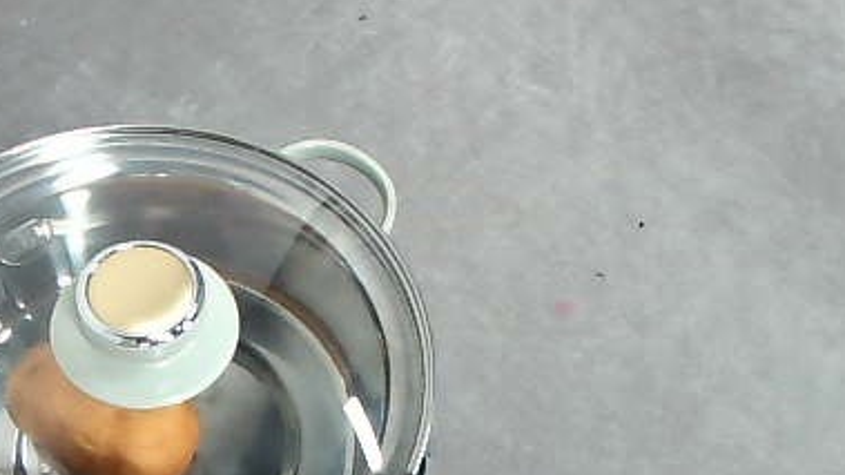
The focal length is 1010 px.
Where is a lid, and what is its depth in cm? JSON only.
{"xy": [125, 360], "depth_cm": 37.2}
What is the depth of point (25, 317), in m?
0.470
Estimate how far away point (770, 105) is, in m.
0.727
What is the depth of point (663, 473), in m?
0.575
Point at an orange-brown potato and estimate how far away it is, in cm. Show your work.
Location: (132, 453)
Opposite edges: (8, 391), (191, 463)
Apparent span = sqrt((191 - 8)^2 + (463 - 391)^2) = 197 px
Real span: about 8.9 cm
Distance from the camera = focal length * real span / apparent span = 1010 * 8.9 / 197 = 45.6 cm
